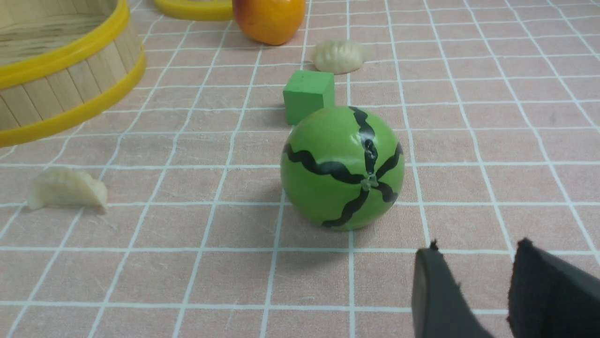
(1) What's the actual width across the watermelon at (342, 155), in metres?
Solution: 0.072 m
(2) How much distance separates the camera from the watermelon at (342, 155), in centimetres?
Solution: 22.7 cm
